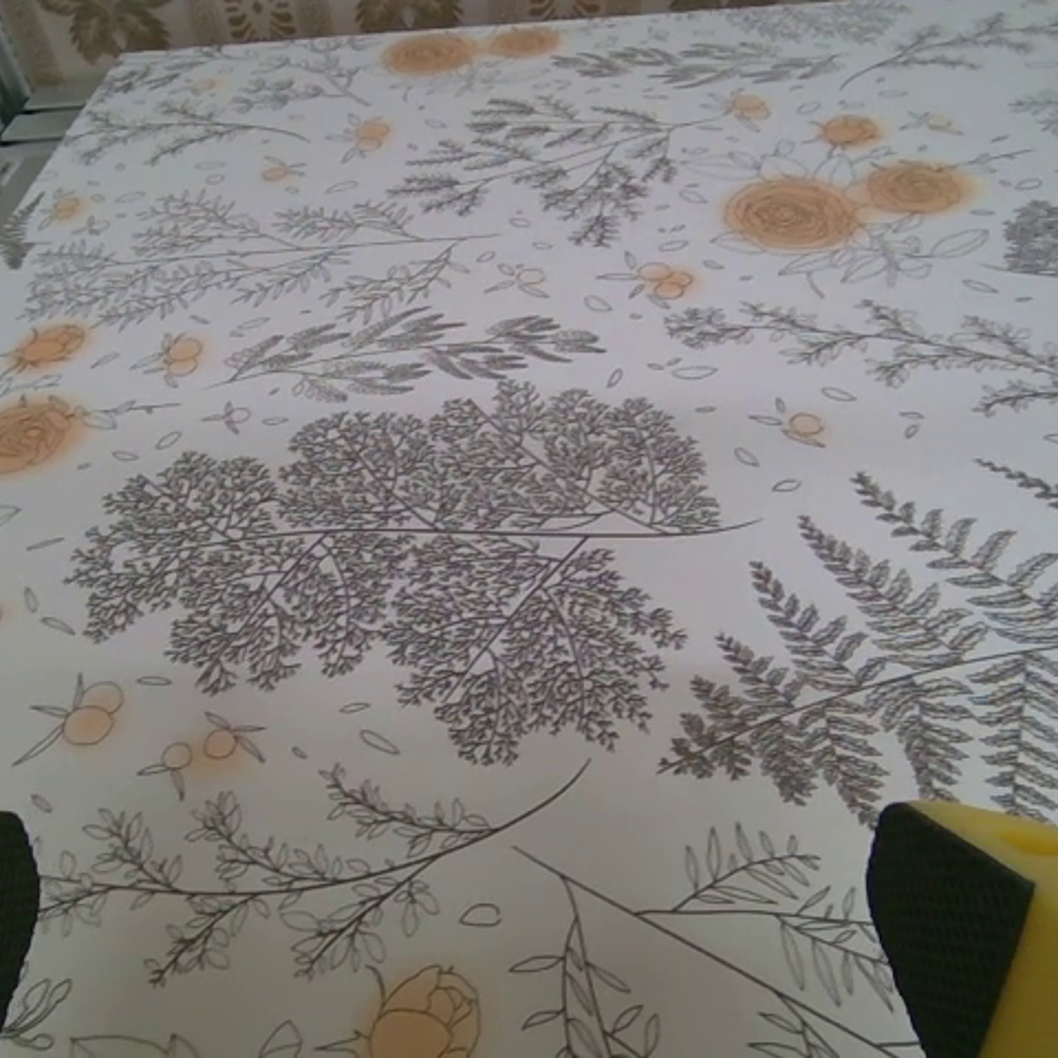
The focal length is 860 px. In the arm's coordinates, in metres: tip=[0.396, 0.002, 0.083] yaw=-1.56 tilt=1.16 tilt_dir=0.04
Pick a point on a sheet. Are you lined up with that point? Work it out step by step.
Sheet: pixel (466, 486)
Where the gripper would land, going straight down: (485, 990)
Gap right in the image: about 0.001 m
Gap up in the image: about 0.113 m
Image right, in the arm's axes = (cos(yaw), sin(yaw)) = (cos(-1.56), sin(-1.56)) = (0.011, -1.000)
Image up, in the arm's axes = (-sin(yaw), cos(yaw)) = (1.000, 0.011)
Move = gap right * image right + gap up * image up = 0.001 * (0.011, -1.000) + 0.113 * (1.000, 0.011) = (0.113, 0.000) m
Goal = tip + move = (0.396, 0.002) + (0.113, 0.000) = (0.509, 0.002) m
Length of the move = sqrt(0.113^2 + 0.000^2) = 0.113 m
Lined up (within 0.02 m)? 0.113 >= 0.02, so no
